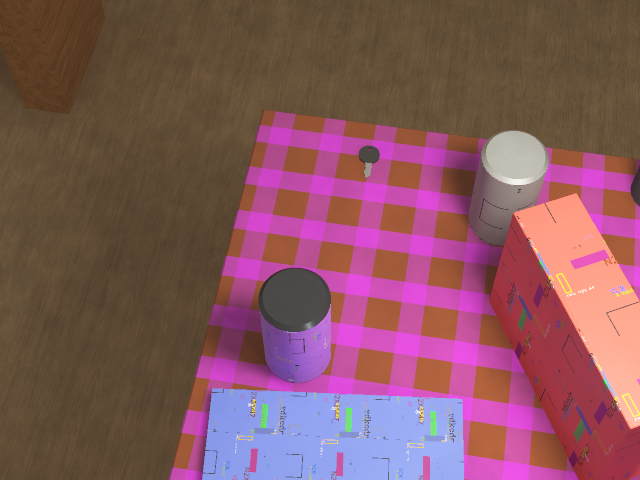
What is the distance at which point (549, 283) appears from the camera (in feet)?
2.941

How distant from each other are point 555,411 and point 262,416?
10.91 inches

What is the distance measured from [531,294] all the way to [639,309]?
0.341 feet

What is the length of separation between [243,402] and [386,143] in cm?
35.0

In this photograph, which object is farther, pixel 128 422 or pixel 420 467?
pixel 128 422

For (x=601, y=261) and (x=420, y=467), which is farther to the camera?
(x=420, y=467)

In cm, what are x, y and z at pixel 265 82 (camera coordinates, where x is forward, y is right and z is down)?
(240.7, -12.6, -36.4)

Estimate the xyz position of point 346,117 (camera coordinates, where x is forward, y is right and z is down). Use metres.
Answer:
(2.352, 0.060, -0.276)

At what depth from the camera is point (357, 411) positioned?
3.282 feet

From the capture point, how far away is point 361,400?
1.006 metres

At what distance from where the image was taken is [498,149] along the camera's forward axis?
3.355ft

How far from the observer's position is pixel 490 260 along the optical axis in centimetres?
109.8

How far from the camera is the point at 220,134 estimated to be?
2.330m

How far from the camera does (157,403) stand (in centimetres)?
199.8

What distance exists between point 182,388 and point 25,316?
363mm

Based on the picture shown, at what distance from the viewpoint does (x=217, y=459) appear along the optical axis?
0.977 m

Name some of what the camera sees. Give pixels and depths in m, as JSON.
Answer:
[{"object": "can", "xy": [506, 183], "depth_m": 1.007}]

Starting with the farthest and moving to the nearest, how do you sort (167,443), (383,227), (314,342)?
(167,443)
(383,227)
(314,342)
